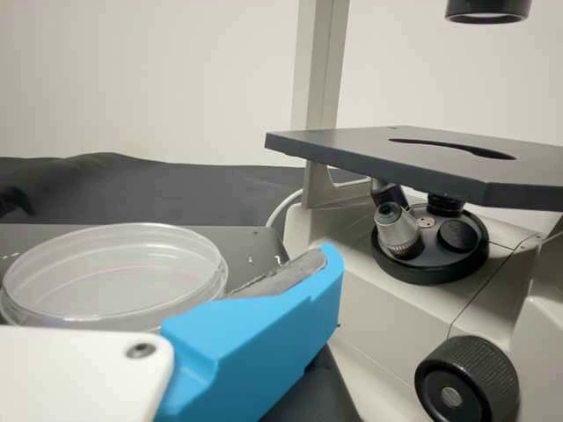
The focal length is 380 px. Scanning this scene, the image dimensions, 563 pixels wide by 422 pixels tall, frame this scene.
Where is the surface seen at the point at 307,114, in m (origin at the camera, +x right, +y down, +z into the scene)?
(0.019, -0.072, 0.288)

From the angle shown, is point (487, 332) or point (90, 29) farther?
point (90, 29)

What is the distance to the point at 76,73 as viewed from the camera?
0.885 meters

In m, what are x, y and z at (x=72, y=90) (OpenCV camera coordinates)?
(-0.488, -0.278, 0.903)

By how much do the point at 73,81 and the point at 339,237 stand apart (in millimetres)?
868

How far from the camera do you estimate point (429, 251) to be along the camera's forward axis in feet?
0.735

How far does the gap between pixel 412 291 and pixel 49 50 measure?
3.171ft

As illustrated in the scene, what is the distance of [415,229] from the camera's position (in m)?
0.218

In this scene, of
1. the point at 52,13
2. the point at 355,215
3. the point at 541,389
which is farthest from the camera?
the point at 52,13

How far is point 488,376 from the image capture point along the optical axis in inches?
6.93

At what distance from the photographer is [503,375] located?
7.08 inches

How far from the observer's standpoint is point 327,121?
302mm

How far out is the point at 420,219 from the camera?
0.772 feet

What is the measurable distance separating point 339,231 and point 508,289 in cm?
11.1

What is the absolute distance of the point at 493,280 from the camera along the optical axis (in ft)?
0.703

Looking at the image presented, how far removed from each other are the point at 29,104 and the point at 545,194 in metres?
1.067

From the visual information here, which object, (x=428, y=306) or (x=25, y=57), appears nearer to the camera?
(x=428, y=306)

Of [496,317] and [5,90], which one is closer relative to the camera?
[496,317]

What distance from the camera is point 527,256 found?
0.721 ft

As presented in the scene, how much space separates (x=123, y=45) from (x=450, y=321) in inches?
34.93

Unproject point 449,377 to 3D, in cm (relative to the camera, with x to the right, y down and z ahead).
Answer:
(7.8, 7.9, 18.2)

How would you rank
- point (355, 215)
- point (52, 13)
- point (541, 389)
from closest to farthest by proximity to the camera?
1. point (541, 389)
2. point (355, 215)
3. point (52, 13)

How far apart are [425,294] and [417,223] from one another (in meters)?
0.041
